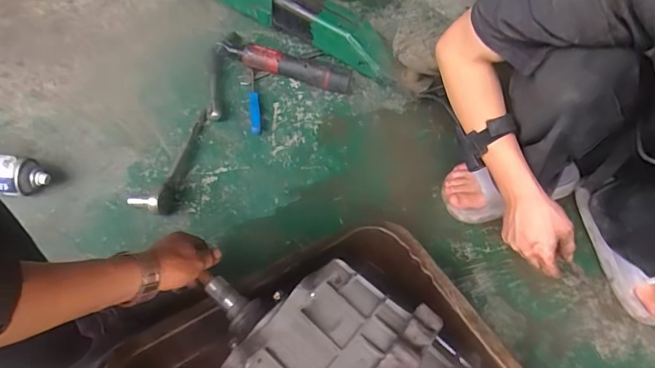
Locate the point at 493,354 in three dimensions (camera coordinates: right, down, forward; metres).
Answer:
(0.203, 0.209, 0.543)

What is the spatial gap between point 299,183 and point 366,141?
0.540 feet

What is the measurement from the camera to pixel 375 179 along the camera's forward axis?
2.644 ft

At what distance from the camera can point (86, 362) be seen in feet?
1.775

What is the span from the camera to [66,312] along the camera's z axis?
1.237ft

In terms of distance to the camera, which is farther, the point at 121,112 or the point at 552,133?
the point at 121,112

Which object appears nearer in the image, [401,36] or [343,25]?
[401,36]

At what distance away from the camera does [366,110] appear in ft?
2.963

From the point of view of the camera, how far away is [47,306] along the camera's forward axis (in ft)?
1.176

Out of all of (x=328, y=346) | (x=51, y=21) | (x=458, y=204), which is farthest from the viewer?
(x=51, y=21)

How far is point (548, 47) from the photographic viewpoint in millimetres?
445

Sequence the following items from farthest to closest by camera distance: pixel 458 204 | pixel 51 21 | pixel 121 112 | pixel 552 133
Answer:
pixel 51 21 > pixel 121 112 > pixel 458 204 > pixel 552 133

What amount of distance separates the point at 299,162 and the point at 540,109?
427 mm

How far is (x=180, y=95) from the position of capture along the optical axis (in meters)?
0.866

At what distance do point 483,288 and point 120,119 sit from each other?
27.92 inches

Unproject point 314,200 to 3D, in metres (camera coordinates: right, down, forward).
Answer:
(-0.023, 0.028, 0.764)

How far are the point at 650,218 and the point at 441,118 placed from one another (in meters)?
0.388

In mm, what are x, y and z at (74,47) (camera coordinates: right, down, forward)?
(-547, -295, 958)

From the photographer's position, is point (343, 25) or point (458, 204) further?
point (343, 25)

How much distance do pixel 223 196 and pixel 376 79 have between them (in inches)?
15.68

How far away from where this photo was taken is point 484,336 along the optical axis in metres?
0.560

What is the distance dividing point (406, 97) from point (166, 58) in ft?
1.685

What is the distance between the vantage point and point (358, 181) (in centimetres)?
80.0
